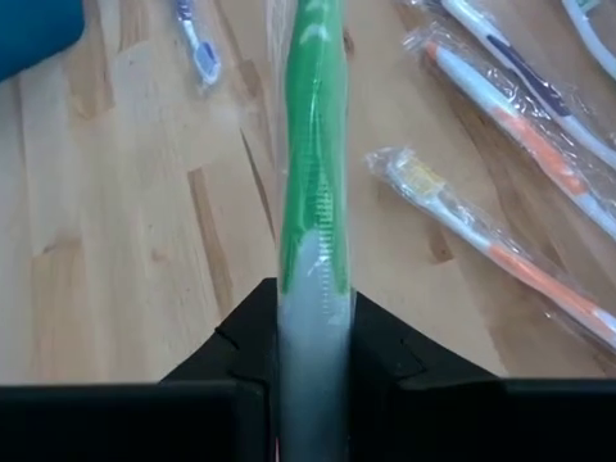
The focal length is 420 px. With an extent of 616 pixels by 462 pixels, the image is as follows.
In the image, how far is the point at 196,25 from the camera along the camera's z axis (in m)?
0.305

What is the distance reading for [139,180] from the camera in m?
0.279

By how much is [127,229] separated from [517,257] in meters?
0.229

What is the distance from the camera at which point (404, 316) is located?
0.216 metres

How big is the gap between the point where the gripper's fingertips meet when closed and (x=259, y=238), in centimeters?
14.0

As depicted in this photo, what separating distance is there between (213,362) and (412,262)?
0.569 ft

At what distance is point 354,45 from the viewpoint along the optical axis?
0.875 feet

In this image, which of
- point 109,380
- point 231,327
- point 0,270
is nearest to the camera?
point 231,327

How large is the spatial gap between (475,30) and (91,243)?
10.73 inches

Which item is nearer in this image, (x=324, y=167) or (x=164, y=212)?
(x=324, y=167)

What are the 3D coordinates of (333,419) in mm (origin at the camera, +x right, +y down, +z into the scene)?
(4, 34, 76)

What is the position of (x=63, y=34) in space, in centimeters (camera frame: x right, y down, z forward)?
(-20.0, -16.2, 32.2)

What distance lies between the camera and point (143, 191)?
0.275 m

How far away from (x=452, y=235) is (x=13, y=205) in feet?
1.020

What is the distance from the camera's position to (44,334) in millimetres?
262

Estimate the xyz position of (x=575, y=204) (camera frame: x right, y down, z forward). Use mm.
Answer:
(128, -13, 211)

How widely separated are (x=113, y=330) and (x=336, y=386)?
0.719ft

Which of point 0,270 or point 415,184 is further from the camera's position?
point 0,270

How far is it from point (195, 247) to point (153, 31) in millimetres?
184

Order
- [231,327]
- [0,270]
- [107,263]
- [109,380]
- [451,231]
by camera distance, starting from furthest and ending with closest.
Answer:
[0,270], [107,263], [109,380], [451,231], [231,327]

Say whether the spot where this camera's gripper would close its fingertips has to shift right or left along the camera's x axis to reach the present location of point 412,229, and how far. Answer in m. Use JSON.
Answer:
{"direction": "right", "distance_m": 0.054}

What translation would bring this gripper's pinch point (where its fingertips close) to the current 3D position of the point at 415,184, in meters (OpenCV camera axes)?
(0.054, -0.042, 0.112)

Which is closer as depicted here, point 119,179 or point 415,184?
point 415,184

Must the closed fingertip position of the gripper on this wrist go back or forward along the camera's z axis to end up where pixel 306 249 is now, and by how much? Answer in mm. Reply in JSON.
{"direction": "back", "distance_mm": 31}

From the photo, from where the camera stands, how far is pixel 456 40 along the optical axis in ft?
0.808

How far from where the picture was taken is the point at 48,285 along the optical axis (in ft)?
0.894

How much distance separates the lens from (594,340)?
0.193 meters
